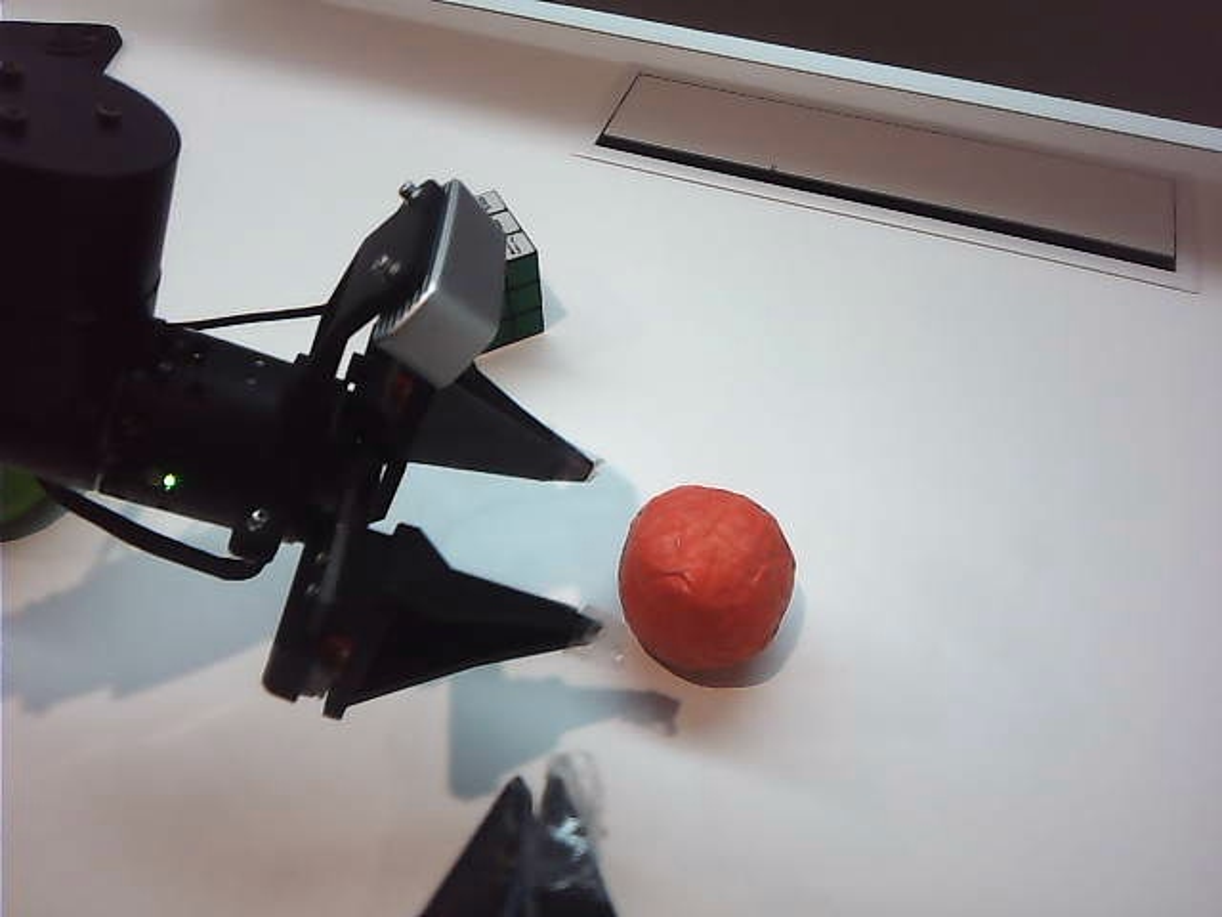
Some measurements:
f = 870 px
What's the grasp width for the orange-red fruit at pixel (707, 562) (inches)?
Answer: 2.6 in
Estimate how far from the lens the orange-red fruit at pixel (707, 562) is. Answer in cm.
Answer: 32.3 cm
